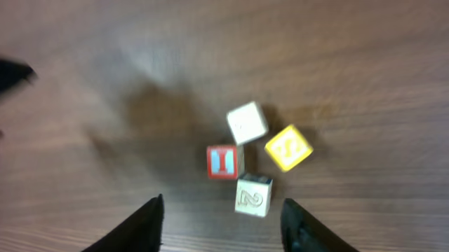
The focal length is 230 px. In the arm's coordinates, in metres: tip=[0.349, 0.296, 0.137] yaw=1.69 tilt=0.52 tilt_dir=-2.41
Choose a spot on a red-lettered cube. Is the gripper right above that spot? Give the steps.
Red-lettered cube: pixel (225, 155)
Spot straight below the gripper: (266, 159)
Offset right in the image ≈ -0.035 m
Offset up in the image ≈ 0.006 m
Image right, in the arm's axes = (cos(yaw), sin(yaw)) = (cos(1.69), sin(1.69)) = (-0.119, 0.993)
Image up, in the arm's axes = (-sin(yaw), cos(yaw)) = (-0.993, -0.119)
Move = offset right * image right + offset up * image up = -0.035 * (-0.119, 0.993) + 0.006 * (-0.993, -0.119) = (-0.002, -0.035) m
New position = tip + move = (0.349, 0.296) + (-0.002, -0.035) = (0.347, 0.261) m
Length of the move = sqrt((-0.002)^2 + (-0.035)^2) = 0.035 m
Lined up (within 0.02 m)? 0.035 >= 0.02, so no
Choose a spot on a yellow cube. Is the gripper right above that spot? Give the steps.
Yellow cube: pixel (289, 149)
Spot straight below the gripper: (266, 159)
Offset right in the image ≈ 0.023 m
Offset up in the image ≈ 0.013 m
Image right, in the arm's axes = (cos(yaw), sin(yaw)) = (cos(1.69), sin(1.69)) = (-0.119, 0.993)
Image up, in the arm's axes = (-sin(yaw), cos(yaw)) = (-0.993, -0.119)
Move = offset right * image right + offset up * image up = 0.023 * (-0.119, 0.993) + 0.013 * (-0.993, -0.119) = (-0.016, 0.021) m
New position = tip + move = (0.349, 0.296) + (-0.016, 0.021) = (0.333, 0.317) m
Length of the move = sqrt((-0.016)^2 + 0.021^2) = 0.026 m
Lined up (within 0.02 m)? 0.026 >= 0.02, so no
